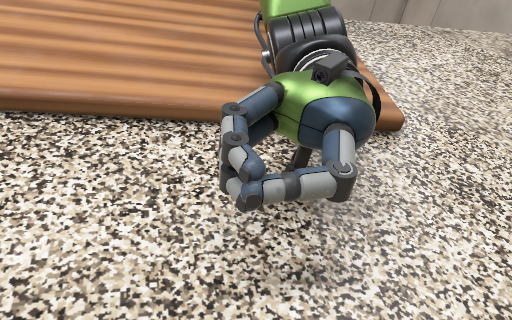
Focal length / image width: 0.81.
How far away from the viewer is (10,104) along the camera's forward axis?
1.313 feet

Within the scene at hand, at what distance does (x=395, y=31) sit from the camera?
805 millimetres

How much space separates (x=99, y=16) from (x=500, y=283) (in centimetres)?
55.3

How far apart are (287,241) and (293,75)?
13.0 centimetres

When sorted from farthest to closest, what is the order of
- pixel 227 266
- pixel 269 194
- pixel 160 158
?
1. pixel 160 158
2. pixel 227 266
3. pixel 269 194

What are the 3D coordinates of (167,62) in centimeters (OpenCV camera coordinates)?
(-10.4, -11.4, 49.1)

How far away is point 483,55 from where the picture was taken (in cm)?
77.6

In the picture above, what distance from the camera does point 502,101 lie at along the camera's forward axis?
62.1 centimetres

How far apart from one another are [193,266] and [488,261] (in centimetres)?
24.5

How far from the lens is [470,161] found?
0.47 metres

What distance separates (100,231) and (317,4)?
30.9 centimetres

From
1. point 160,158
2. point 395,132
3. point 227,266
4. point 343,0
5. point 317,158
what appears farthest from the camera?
point 343,0

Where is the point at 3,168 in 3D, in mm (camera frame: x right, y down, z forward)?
(-209, 7, 346)

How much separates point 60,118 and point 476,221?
410 millimetres

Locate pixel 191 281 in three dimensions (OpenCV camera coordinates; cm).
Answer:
(-4.4, 8.4, 28.9)

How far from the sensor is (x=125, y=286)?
10.94 inches

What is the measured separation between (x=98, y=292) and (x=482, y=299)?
278 millimetres

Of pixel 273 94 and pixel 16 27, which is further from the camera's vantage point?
pixel 16 27

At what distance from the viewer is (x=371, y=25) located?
811 millimetres

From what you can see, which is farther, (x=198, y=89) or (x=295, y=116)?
(x=198, y=89)

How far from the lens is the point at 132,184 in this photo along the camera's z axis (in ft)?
1.17

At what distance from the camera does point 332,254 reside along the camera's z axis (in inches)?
12.96

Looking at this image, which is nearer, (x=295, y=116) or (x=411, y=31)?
(x=295, y=116)
